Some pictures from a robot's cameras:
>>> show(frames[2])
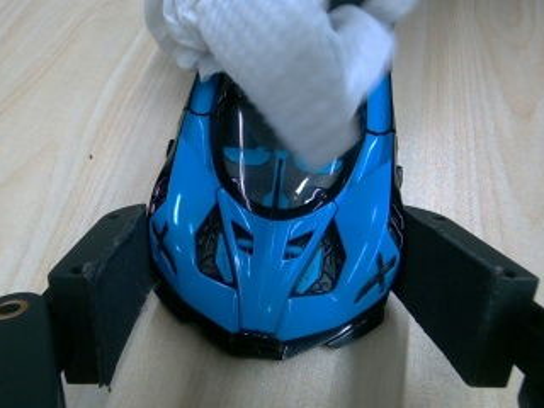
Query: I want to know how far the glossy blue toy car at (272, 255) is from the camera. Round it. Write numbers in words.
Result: eight centimetres
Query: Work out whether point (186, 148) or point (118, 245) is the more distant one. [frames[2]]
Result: point (186, 148)
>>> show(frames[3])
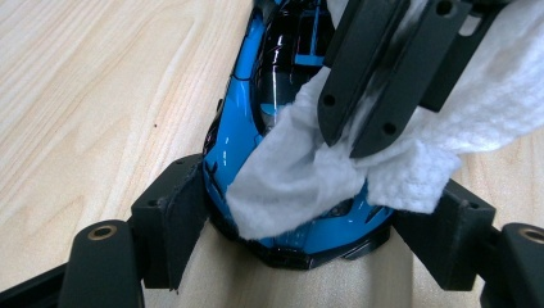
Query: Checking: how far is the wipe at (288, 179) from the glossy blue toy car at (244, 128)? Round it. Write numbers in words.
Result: three centimetres
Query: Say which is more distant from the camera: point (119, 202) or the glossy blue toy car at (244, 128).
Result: point (119, 202)
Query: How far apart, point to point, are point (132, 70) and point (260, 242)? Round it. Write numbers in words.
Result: twelve centimetres
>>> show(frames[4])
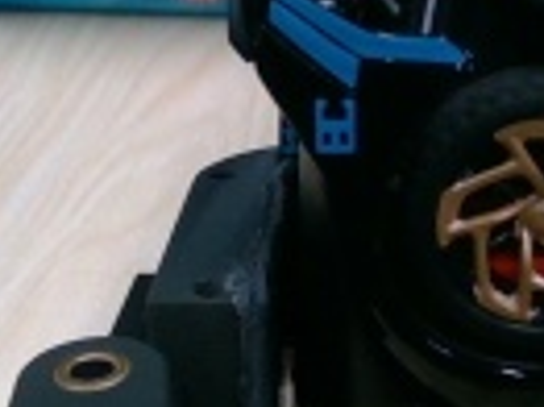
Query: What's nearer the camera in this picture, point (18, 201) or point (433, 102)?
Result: point (433, 102)
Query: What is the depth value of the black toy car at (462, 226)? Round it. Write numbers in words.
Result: seven centimetres
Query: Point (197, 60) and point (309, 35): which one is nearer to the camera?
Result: point (309, 35)
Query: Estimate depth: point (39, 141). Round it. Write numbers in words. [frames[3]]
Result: thirteen centimetres
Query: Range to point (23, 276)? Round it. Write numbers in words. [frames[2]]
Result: eleven centimetres
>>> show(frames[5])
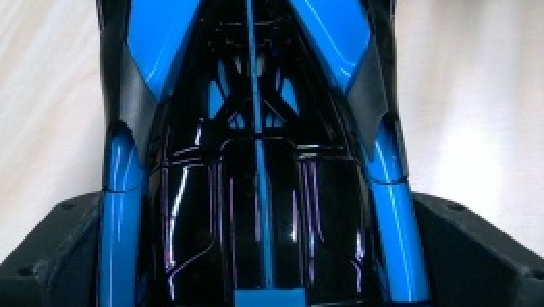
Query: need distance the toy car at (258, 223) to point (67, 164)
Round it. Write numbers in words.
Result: ten centimetres
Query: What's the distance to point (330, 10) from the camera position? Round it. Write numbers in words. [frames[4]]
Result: eight centimetres
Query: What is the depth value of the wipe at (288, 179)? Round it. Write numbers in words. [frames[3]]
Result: seven centimetres
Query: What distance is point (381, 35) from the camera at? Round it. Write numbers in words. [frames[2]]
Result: nine centimetres
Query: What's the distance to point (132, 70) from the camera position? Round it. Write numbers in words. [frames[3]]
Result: fifteen centimetres
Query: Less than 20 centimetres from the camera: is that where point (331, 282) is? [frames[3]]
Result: yes
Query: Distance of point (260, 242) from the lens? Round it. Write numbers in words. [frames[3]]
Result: eight centimetres
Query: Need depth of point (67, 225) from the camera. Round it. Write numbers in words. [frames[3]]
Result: eleven centimetres
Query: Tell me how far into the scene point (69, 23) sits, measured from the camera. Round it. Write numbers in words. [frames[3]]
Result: seventeen centimetres
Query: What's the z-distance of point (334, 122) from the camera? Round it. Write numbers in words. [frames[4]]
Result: eight centimetres
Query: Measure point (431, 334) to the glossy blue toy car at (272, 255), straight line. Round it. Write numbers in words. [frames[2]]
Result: four centimetres
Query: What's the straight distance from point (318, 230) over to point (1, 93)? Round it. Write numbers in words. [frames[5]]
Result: fourteen centimetres
